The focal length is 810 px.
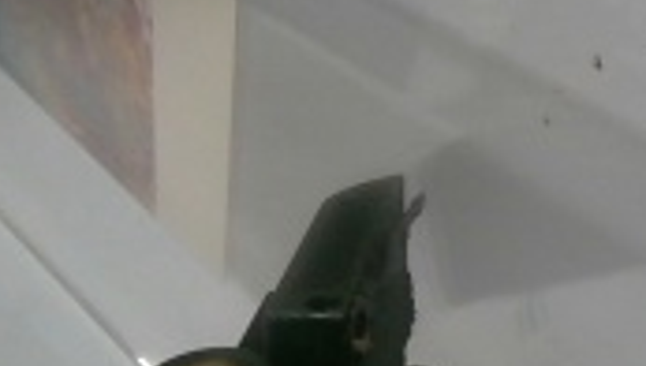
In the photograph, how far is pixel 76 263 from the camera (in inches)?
9.33

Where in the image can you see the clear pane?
(528,61)

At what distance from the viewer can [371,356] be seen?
0.256ft

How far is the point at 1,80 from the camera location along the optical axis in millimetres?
304

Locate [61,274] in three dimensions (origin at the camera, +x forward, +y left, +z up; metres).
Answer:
(0.235, 0.069, -0.025)

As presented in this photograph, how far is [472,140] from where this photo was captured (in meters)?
0.086

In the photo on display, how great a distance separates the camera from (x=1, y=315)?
0.226 meters

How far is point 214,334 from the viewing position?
21.3cm

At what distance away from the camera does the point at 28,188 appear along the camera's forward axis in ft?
0.858

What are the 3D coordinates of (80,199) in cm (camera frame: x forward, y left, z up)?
(25.5, 6.9, -0.5)

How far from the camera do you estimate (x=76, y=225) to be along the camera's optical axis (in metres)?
0.248
